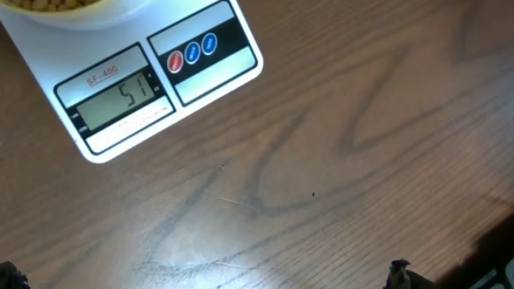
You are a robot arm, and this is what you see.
[request] If I add a logo on one half, which half keeps it off the display, left or right?
[reply] right
[request] Splitting the image down the middle and listing items per half, on which half's list, right or left, does the display not appear?
[reply] right
